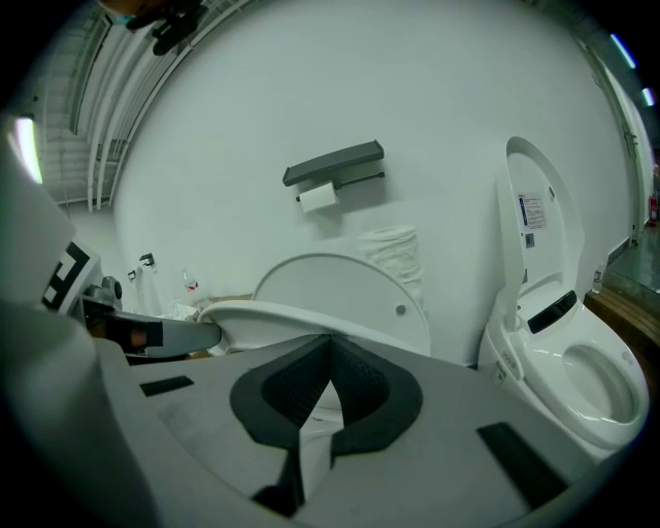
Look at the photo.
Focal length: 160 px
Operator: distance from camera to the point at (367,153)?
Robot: About 0.355 metres.
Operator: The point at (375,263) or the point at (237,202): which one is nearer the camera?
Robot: The point at (375,263).
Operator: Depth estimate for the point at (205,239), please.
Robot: 0.643 metres, roughly.
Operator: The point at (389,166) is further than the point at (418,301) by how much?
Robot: Around 0.202 metres deeper.
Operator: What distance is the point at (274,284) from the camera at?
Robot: The depth is 0.272 metres.
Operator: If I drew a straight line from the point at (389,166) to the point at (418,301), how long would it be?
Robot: 0.401 metres
